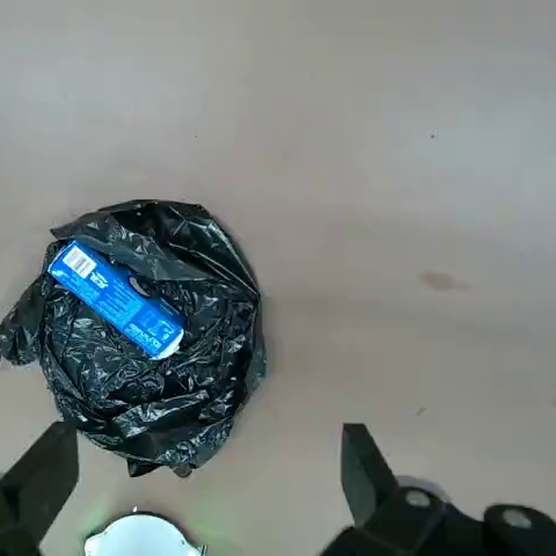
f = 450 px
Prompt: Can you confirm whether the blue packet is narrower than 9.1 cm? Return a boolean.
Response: True

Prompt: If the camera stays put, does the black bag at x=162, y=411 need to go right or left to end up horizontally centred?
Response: Right.

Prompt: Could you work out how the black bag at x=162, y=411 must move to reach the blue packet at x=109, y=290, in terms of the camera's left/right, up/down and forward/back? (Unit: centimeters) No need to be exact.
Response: Left: 5 cm, up: 17 cm, back: 8 cm.

